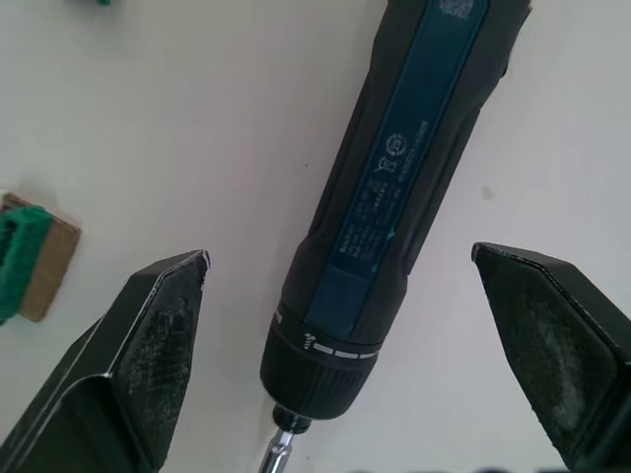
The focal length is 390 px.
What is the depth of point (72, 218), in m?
0.153
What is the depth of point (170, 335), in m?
0.076
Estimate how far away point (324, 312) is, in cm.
12.0
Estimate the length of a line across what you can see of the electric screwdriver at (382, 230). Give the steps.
Physical span ~ 3.4 cm
Edge pixels: (319, 205), (420, 246)
Span in the image = sqrt((420 - 319)**2 + (246 - 205)**2) = 109 px
